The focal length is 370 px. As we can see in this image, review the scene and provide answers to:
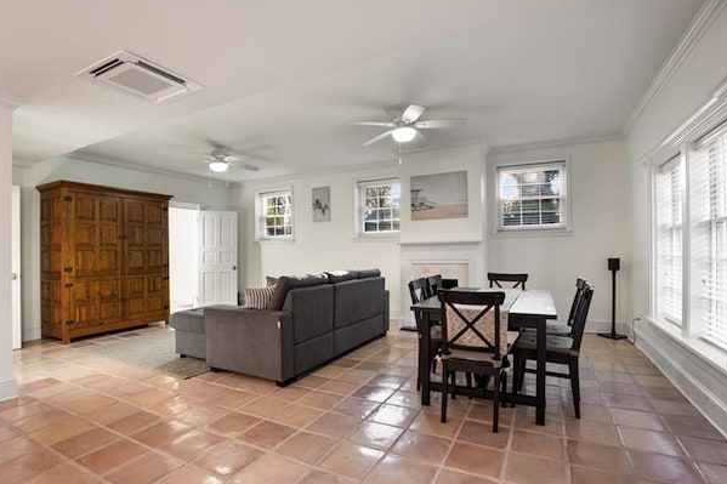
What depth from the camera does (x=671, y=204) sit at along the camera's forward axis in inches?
143

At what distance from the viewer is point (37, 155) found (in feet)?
15.9

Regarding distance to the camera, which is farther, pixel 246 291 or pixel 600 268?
pixel 600 268

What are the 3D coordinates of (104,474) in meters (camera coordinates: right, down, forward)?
(-1.39, 1.26, 1.97)

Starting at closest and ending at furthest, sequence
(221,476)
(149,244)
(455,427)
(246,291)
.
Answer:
1. (221,476)
2. (455,427)
3. (246,291)
4. (149,244)

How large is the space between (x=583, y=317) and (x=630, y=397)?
946 millimetres

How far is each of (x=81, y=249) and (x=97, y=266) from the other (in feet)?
1.04

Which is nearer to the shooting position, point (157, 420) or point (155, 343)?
point (157, 420)

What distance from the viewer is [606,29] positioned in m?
2.61

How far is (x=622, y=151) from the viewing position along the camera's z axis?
5.01 meters

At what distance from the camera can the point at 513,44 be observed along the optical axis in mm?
2741

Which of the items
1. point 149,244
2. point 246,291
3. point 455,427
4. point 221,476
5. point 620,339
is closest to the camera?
point 221,476

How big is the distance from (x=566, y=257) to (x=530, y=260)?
458 millimetres

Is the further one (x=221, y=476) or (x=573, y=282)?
(x=573, y=282)

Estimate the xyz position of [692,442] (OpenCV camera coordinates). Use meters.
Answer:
(2.00, 1.22, 2.25)

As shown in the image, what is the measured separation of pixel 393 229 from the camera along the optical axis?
6.50 metres

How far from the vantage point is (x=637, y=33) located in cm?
267

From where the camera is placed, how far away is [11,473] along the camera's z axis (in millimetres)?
1994

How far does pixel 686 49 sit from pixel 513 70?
3.88 feet

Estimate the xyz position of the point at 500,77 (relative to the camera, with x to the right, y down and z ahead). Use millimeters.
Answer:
(1207, -1452, 3293)

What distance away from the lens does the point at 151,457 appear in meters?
2.13

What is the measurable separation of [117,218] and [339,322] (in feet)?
12.9

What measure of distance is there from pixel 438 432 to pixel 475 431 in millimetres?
244
